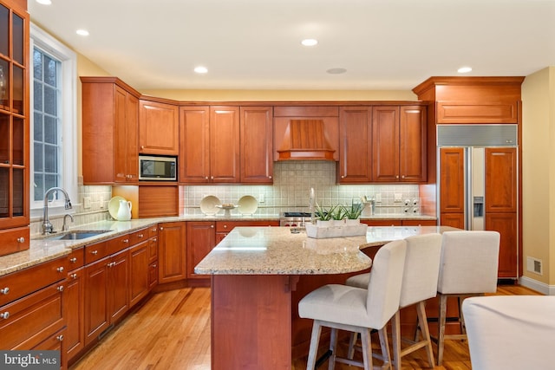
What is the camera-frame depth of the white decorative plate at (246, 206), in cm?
525.0
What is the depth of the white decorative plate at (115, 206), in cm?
439.5
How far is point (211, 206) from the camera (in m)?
5.207
